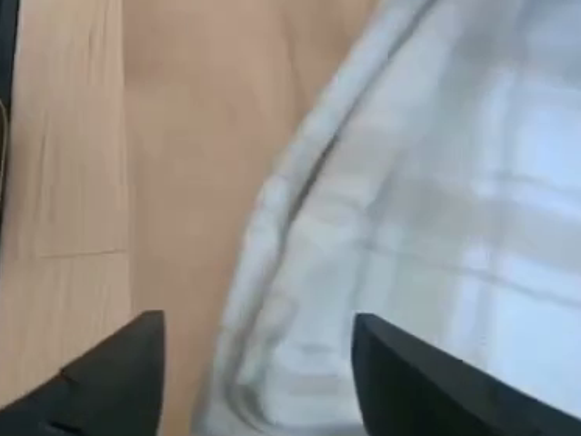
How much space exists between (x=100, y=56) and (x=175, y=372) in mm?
131

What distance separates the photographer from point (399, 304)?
0.544 ft

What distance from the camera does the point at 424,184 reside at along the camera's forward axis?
0.606ft

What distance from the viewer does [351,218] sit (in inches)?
6.66

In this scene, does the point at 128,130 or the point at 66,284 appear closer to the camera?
the point at 66,284

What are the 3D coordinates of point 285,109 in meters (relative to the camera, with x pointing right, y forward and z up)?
(-0.002, 0.198, 0.041)

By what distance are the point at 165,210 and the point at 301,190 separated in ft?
0.16

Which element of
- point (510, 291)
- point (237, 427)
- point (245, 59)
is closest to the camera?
point (237, 427)

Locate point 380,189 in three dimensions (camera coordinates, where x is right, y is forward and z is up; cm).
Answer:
(3.0, 17.9, 1.0)

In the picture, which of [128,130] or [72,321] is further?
[128,130]

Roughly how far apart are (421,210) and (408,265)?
20 mm

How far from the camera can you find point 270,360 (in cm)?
14.9

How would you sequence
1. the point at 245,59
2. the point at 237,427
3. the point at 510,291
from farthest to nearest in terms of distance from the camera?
the point at 245,59, the point at 510,291, the point at 237,427

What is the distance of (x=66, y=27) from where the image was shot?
0.20m

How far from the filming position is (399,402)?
8.6 centimetres

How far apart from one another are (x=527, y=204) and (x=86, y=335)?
153mm

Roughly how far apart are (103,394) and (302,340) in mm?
95

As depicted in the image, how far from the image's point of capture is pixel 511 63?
213 mm

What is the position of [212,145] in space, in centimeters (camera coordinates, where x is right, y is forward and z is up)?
(-2.9, 18.8, 2.7)

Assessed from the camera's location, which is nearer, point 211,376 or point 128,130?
point 211,376

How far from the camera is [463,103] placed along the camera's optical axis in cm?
20.1

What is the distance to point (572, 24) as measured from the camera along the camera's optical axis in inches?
8.84

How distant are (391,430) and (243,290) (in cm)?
8.0
